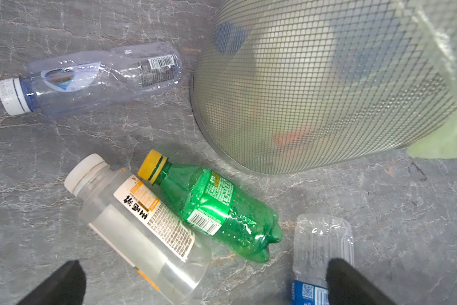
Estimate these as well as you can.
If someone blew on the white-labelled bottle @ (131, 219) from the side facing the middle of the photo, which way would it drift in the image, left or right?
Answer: left
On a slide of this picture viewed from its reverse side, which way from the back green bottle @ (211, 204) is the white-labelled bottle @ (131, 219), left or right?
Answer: right
